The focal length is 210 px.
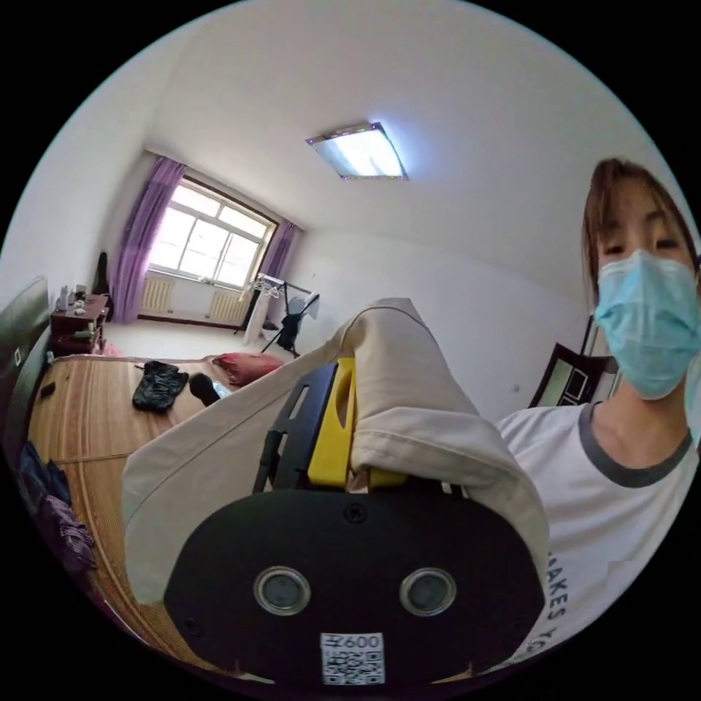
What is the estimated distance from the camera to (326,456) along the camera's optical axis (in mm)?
69

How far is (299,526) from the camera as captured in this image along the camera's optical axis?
42 mm

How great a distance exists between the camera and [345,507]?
4.8 centimetres

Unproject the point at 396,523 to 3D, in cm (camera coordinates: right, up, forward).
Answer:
(1.1, -4.4, 4.3)

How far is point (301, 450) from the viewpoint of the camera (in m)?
0.07

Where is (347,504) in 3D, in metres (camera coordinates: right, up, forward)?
(-0.002, -0.041, 0.048)

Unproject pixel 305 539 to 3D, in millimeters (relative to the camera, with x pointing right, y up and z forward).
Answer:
(-13, -46, 39)

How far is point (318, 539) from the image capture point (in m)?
0.04

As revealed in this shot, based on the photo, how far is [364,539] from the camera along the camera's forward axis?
1.57 inches

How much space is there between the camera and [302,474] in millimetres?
63

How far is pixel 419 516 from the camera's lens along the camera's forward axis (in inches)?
1.76

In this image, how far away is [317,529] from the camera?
1.66 inches
